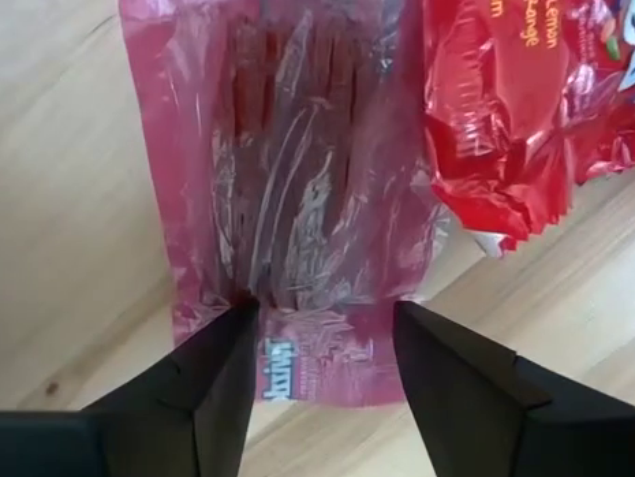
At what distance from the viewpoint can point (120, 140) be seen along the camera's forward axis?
0.08 metres

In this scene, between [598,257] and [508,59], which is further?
[598,257]

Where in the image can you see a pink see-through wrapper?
(299, 172)

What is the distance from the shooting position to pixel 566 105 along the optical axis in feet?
0.28

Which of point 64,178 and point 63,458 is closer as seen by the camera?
point 63,458

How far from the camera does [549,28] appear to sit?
81 millimetres

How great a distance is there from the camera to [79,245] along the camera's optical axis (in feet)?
0.29

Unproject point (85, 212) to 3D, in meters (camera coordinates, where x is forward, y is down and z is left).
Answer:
(0.086, -0.005, 0.047)

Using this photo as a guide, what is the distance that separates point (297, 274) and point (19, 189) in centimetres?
6.0

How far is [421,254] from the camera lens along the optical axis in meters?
0.10

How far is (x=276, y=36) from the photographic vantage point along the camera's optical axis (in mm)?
92

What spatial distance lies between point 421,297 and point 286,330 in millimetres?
33

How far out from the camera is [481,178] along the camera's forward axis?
0.282ft

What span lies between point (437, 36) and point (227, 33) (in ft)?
0.14

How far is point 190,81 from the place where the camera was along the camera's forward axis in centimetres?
8.9

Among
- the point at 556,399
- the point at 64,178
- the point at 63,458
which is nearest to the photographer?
the point at 63,458

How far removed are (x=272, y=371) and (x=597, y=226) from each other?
8.1cm

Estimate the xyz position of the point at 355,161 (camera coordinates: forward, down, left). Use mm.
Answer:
(98, -17, -8)
